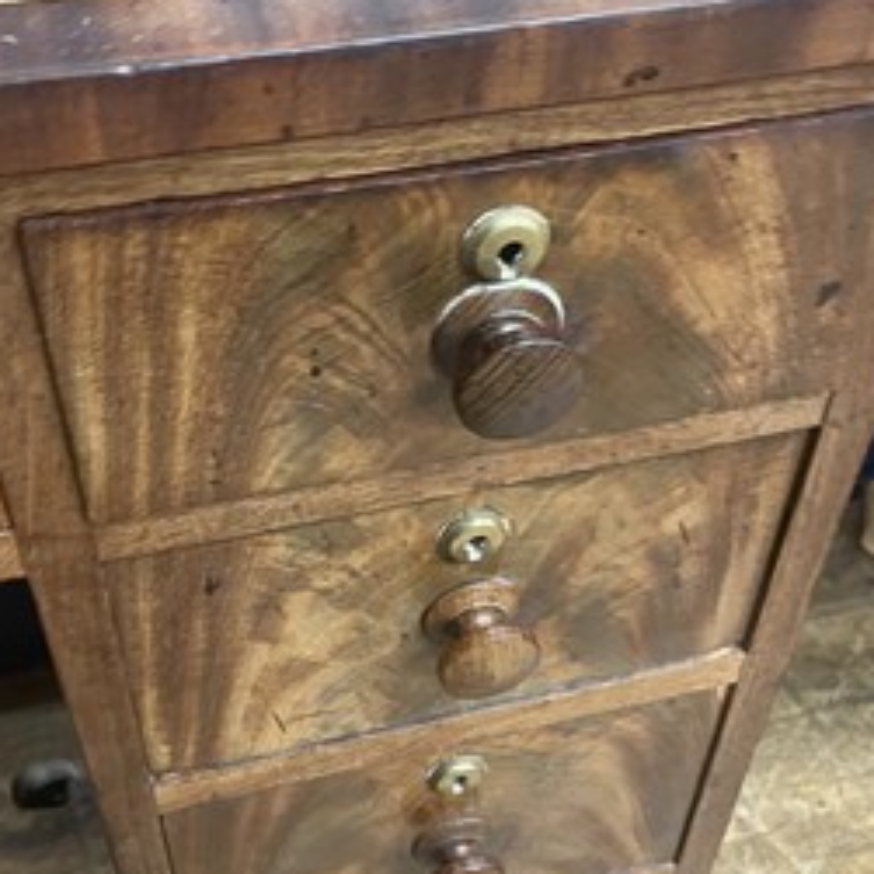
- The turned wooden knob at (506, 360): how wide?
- 4.1cm or so.
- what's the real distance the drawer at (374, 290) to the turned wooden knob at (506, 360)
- Looks like 5.0cm.
